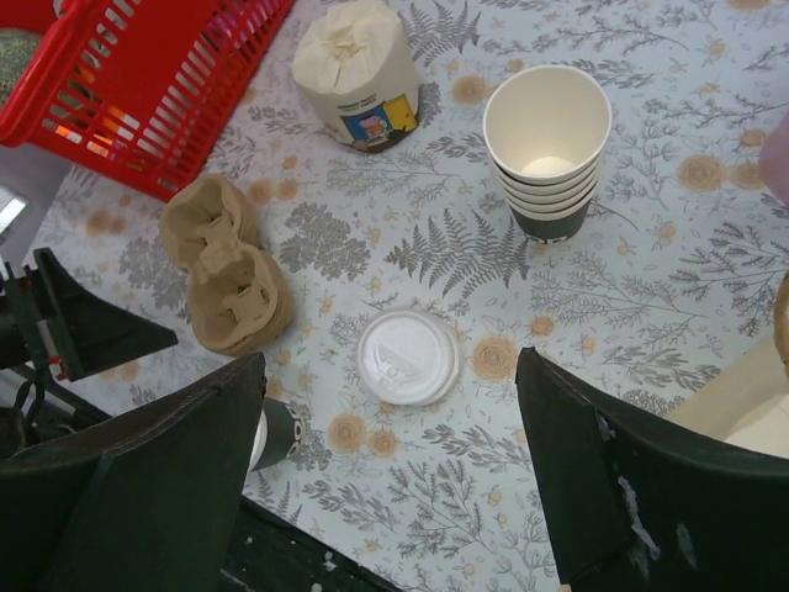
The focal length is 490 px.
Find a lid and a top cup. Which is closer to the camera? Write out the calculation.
Lid: pixel (407, 354), depth ~ 47.1 cm
Top cup: pixel (546, 123), depth ~ 36.8 cm
Depths: 36.8 < 47.1
Closer: top cup
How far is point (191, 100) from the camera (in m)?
0.605
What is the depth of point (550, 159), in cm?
39.6
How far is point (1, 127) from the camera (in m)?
0.425
